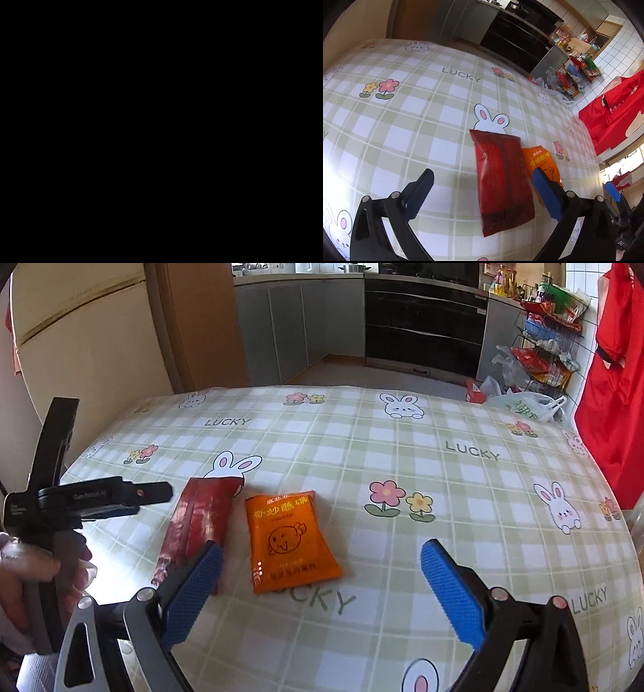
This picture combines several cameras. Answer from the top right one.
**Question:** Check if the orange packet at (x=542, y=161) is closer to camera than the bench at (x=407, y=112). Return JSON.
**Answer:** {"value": false}

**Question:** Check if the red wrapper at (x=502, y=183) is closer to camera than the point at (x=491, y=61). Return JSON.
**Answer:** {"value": true}

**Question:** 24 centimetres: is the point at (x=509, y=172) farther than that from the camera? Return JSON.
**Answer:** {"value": false}

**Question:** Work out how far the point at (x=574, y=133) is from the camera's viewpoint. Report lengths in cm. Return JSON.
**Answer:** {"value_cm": 40.5}

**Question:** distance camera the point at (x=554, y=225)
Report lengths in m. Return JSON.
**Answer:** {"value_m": 0.162}

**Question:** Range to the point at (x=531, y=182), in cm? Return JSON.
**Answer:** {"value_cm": 18.9}

